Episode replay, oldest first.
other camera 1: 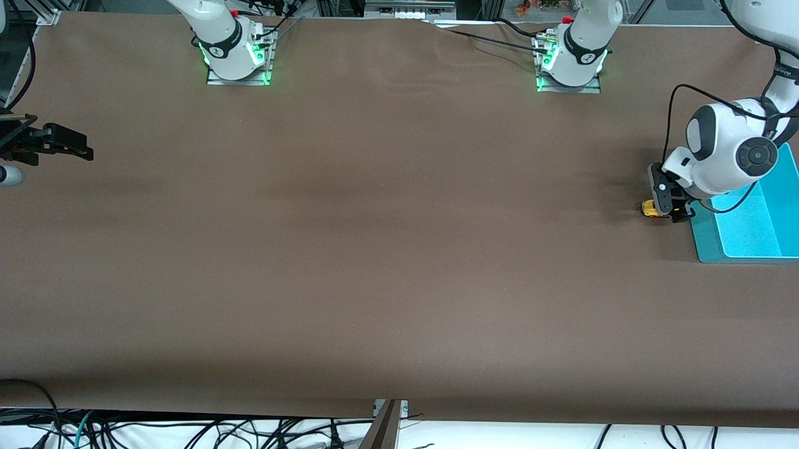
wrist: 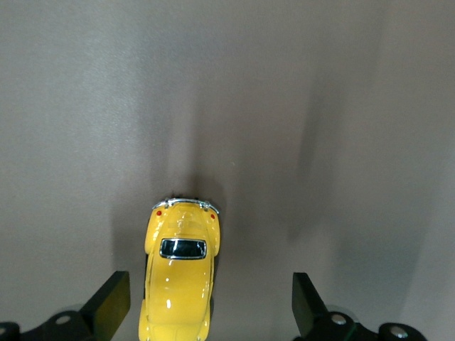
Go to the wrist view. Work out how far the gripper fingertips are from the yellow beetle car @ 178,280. 0.9 inches
